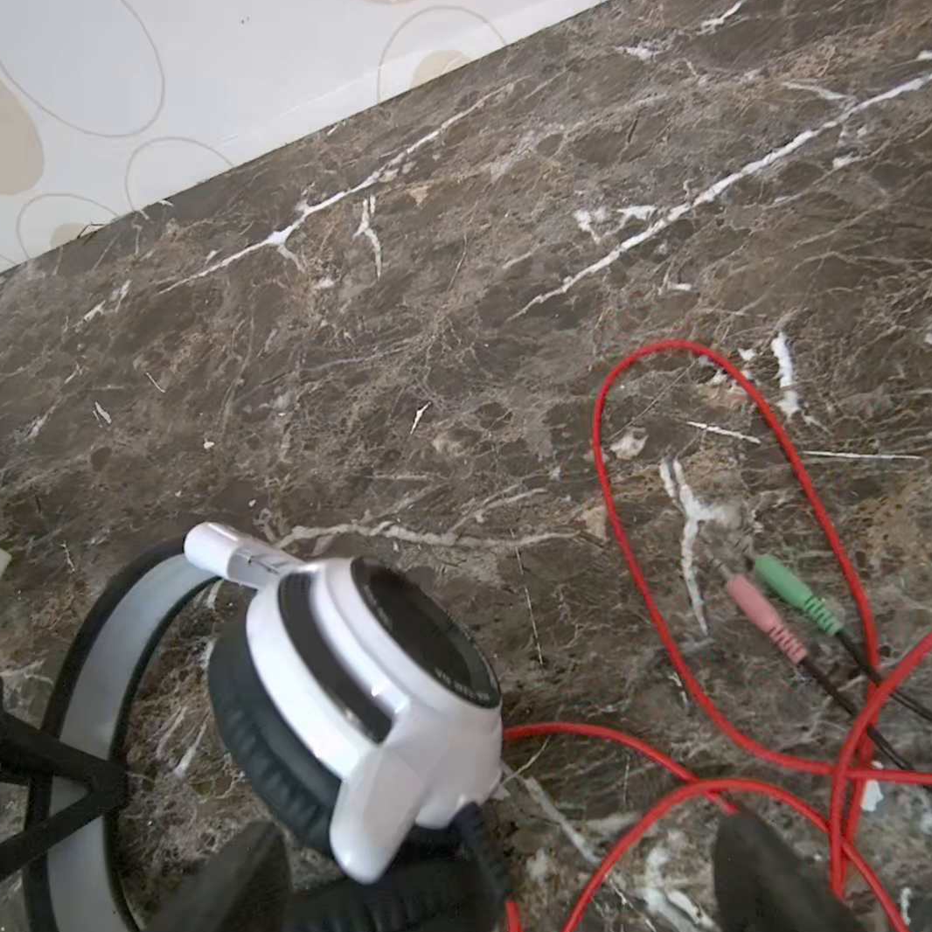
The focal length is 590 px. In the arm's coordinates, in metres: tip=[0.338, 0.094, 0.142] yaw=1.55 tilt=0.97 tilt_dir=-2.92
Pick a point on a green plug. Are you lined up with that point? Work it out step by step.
Green plug: pixel (786, 586)
Spot straight below the gripper: (619, 831)
Offset right in the picture ≈ 0.068 m
Offset up in the picture ≈ 0.074 m
Picture right, in the arm's axes = (cos(yaw), sin(yaw)) = (cos(1.55), sin(1.55)) = (0.021, 1.000)
Picture up, in the arm's axes = (-sin(yaw), cos(yaw)) = (-1.000, 0.021)
Move = offset right * picture right + offset up * picture up = 0.068 * (0.021, 1.000) + 0.074 * (-1.000, 0.021) = (-0.073, 0.070) m
Target = tip + move = (0.338, 0.094) + (-0.073, 0.070) = (0.265, 0.164) m
Distance to move = sqrt((-0.073)^2 + 0.070^2) = 0.101 m
Lined up (within 0.02 m)? 0.101 >= 0.02, so no
